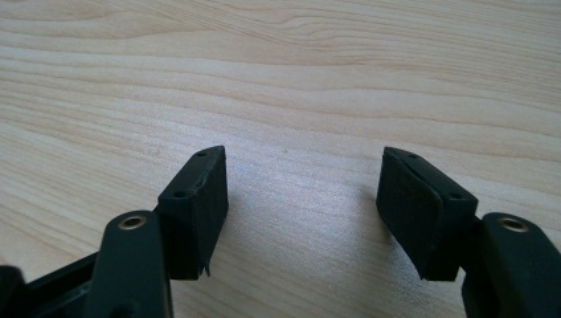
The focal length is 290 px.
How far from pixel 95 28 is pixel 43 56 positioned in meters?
0.03

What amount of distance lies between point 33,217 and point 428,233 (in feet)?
0.43

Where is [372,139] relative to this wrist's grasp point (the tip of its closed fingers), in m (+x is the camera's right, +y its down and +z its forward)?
(0.030, -0.015, 0.008)

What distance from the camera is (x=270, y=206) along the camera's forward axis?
0.349 ft

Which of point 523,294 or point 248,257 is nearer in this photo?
point 523,294

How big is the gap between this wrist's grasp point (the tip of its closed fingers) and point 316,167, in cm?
0.7

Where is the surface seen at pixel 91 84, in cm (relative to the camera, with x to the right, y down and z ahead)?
(-8.9, -3.5, 13.6)

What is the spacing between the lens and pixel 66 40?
15.1 centimetres

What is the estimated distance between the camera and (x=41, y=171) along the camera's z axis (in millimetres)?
113

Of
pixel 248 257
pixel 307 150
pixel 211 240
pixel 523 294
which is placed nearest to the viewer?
pixel 523 294

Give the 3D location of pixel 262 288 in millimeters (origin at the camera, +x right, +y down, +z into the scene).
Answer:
(-6, 42, 93)

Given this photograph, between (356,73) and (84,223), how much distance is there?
131 millimetres

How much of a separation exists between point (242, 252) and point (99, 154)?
7.2cm

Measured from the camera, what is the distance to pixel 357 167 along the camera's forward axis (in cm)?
11.4

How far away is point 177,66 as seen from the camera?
0.464 feet

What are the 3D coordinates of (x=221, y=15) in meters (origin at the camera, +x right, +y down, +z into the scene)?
(-0.033, -0.081, 0.162)

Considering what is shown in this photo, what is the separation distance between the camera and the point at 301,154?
0.12m

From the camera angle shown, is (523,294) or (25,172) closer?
(523,294)

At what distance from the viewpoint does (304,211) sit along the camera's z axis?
0.10 meters

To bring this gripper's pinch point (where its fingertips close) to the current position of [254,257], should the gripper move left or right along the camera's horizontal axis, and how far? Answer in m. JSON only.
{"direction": "left", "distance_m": 0.017}

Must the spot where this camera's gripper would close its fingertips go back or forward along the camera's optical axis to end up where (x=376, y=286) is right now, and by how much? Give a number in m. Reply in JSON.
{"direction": "back", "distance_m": 0.019}

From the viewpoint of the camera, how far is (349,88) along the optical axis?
135mm

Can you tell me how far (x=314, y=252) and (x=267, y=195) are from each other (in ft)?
0.09

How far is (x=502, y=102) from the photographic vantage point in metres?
0.13

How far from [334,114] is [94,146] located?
102 millimetres

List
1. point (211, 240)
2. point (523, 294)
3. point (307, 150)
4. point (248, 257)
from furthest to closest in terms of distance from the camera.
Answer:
point (307, 150), point (248, 257), point (211, 240), point (523, 294)

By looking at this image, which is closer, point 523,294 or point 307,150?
point 523,294
